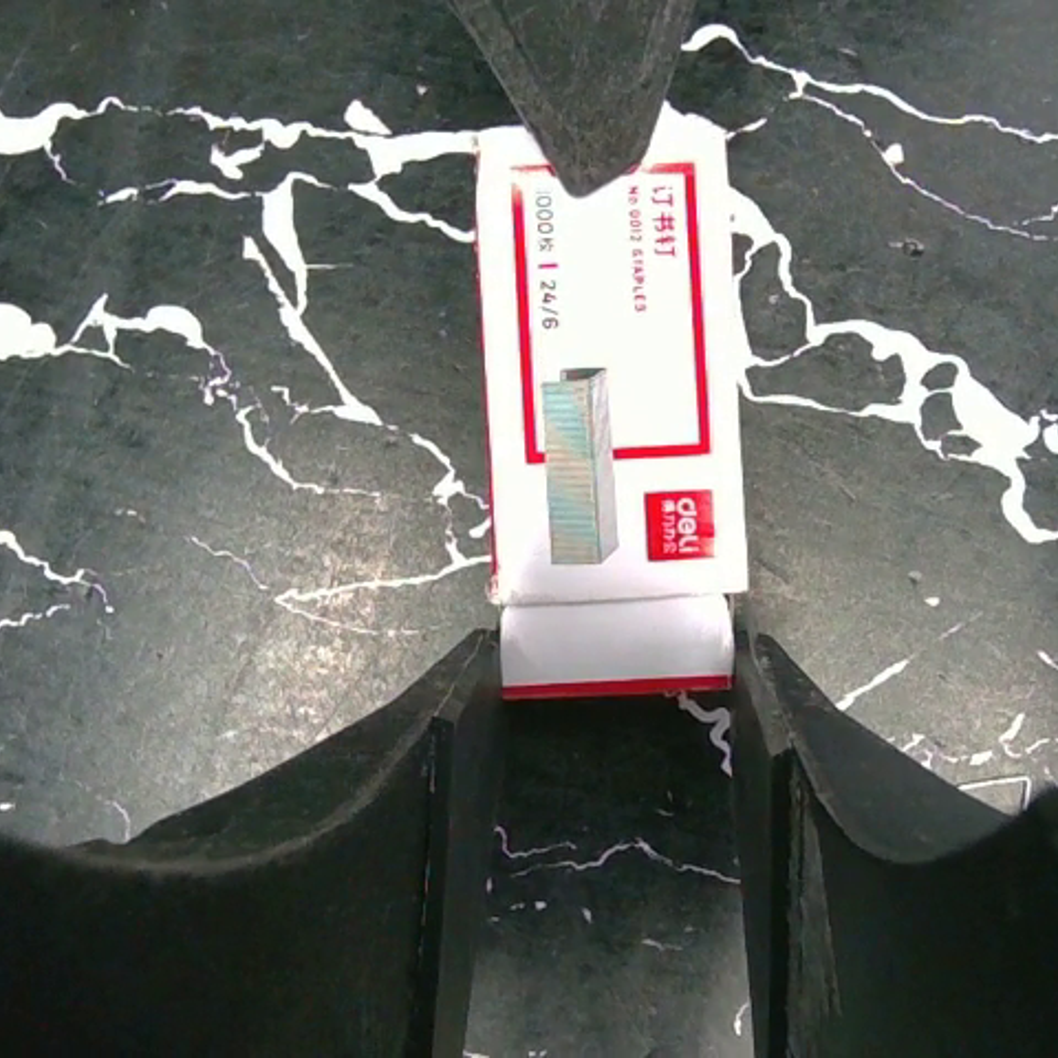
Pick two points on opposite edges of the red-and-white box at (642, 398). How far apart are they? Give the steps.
True span: about 3.7 cm
Opposite edges: (489, 405), (737, 394)
Apparent span = sqrt((737 - 489)^2 + (405 - 394)^2) = 248 px
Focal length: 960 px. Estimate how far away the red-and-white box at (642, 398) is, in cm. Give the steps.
Distance = focal length * true span / apparent span = 960 * 3.7 / 248 = 14.3 cm
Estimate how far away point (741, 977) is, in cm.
15.4
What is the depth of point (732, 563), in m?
0.141
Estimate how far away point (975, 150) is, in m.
0.160
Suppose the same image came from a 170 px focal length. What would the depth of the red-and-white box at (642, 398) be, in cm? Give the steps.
Distance = focal length * true span / apparent span = 170 * 3.7 / 248 = 2.5 cm
